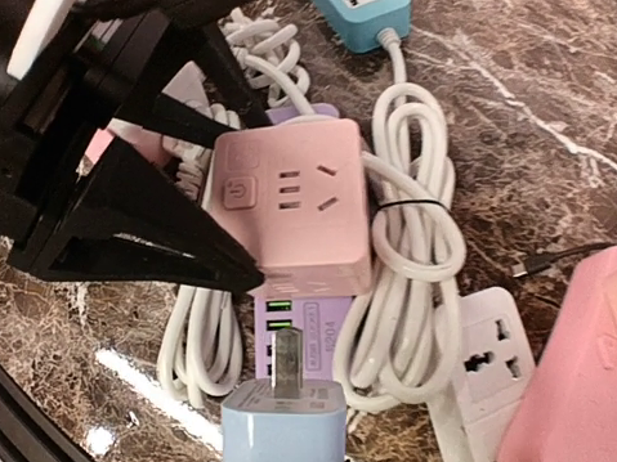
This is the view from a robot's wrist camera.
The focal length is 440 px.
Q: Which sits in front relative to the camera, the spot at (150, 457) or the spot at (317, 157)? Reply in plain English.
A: Comparing the spot at (150, 457) with the spot at (317, 157), the nearer to the camera is the spot at (317, 157).
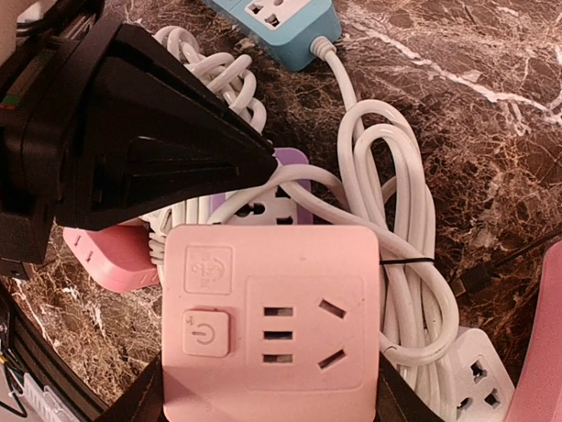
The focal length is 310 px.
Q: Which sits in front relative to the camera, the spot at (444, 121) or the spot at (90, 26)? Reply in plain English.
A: Comparing the spot at (444, 121) with the spot at (90, 26), the nearer to the camera is the spot at (90, 26).
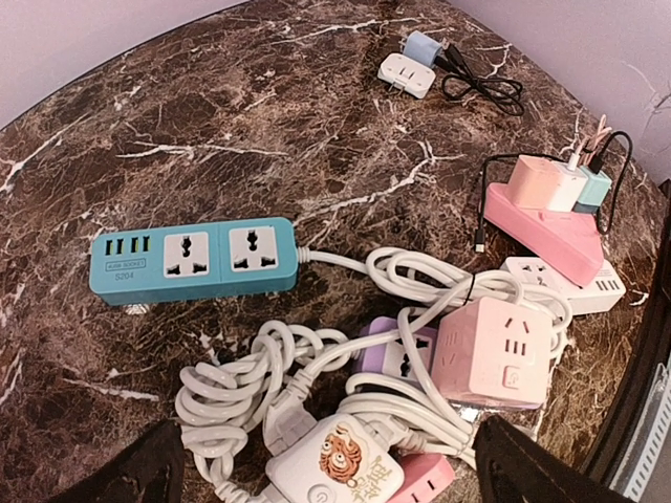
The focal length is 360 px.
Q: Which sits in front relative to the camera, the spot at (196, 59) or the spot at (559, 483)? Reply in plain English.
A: Comparing the spot at (196, 59) with the spot at (559, 483), the nearer to the camera is the spot at (559, 483).
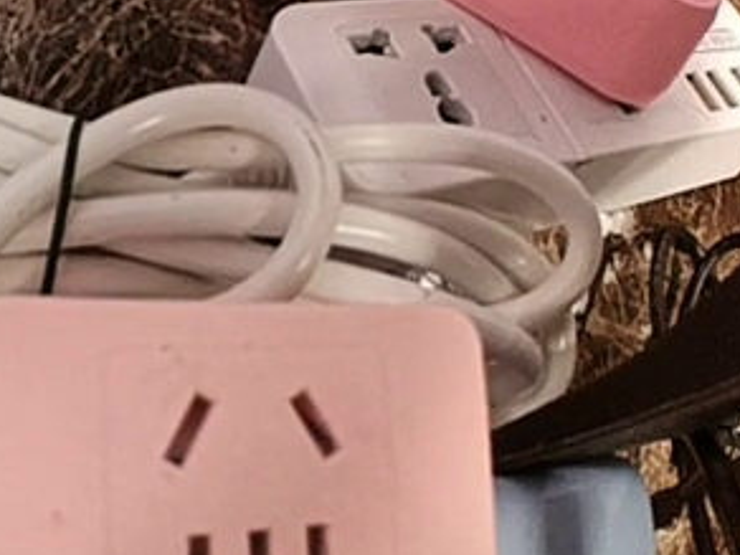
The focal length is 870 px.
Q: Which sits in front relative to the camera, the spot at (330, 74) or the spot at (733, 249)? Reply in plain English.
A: Comparing the spot at (330, 74) with the spot at (733, 249), the nearer to the camera is the spot at (330, 74).
